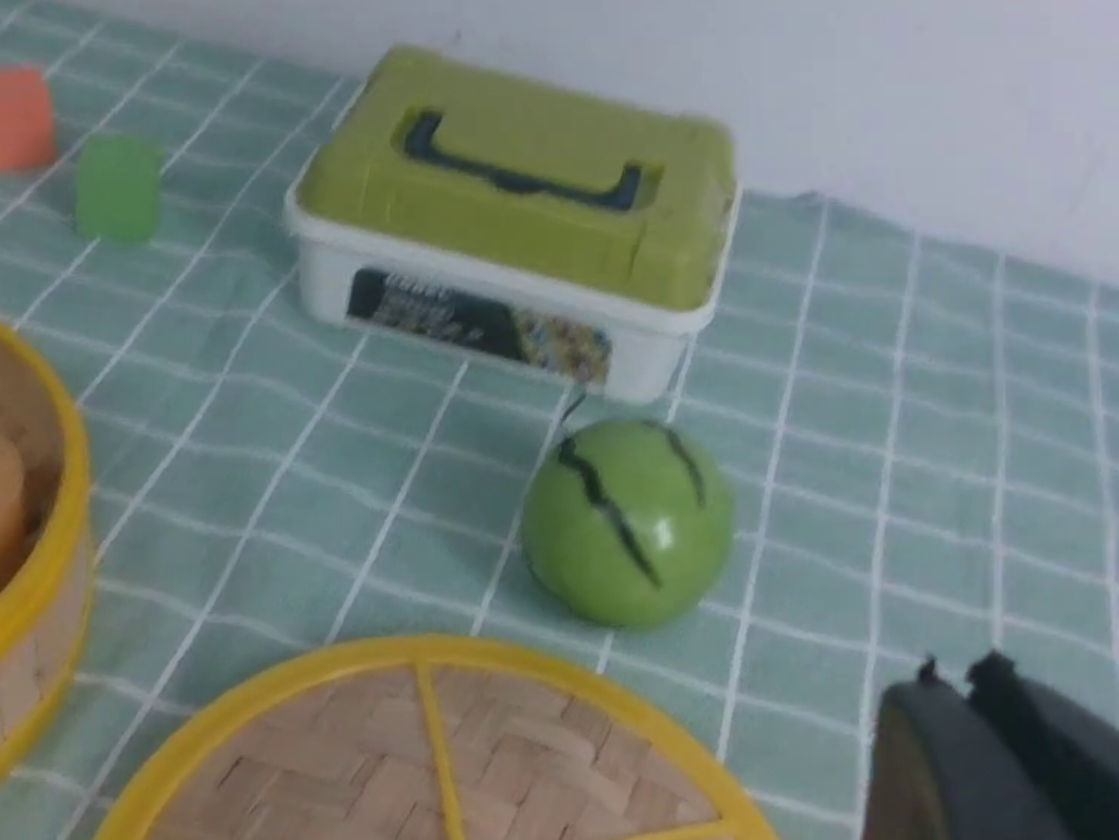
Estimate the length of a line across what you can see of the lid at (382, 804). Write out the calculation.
Actual size: about 20.7 cm
Edges: (114, 804), (753, 804)
Apparent size = 753 - 114 = 639 px
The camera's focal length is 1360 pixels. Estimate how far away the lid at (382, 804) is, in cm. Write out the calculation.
Distance = focal length * actual size / apparent size = 1360 * 20.7 / 639 = 44.1 cm
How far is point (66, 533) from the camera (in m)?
0.443
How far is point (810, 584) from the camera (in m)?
0.558
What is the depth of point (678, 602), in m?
0.490
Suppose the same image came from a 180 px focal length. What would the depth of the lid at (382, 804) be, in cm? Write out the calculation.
Distance = focal length * actual size / apparent size = 180 * 20.7 / 639 = 5.8 cm
